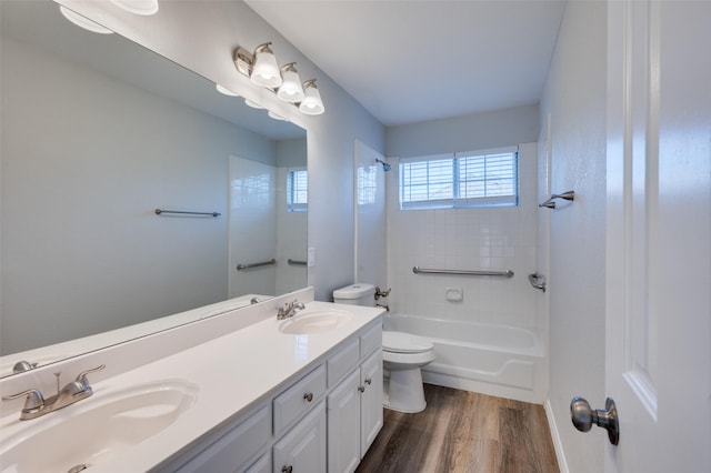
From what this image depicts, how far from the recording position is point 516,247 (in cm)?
289

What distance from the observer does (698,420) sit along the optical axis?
0.30 metres

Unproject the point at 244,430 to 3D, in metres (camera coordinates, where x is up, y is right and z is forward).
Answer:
(-0.55, -0.31, 0.86)

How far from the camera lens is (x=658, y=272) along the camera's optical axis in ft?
1.28

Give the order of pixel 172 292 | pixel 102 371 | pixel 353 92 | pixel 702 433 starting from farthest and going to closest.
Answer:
pixel 353 92
pixel 172 292
pixel 102 371
pixel 702 433

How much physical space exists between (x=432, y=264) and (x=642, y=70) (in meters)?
2.84

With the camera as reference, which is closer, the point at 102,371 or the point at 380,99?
the point at 102,371

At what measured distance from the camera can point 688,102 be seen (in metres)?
0.32

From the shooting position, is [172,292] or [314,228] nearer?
[172,292]

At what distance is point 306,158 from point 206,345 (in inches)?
50.2

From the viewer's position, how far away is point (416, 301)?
10.7 feet

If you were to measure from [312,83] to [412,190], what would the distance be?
171 cm

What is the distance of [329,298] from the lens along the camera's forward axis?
228cm

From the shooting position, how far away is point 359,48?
1.95 metres

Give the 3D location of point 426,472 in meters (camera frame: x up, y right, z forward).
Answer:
(-1.28, 0.38, 1.66)

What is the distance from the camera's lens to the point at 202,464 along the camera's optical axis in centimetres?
73

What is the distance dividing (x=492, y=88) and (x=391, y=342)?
2200 mm

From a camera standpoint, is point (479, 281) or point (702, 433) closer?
point (702, 433)

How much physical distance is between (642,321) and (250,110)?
5.70 ft

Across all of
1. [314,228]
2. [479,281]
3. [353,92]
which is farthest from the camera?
[479,281]

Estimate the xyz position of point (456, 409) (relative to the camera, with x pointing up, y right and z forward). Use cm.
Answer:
(-128, 75, 227)

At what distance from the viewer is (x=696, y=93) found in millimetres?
311

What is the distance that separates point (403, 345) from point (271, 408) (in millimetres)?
1494
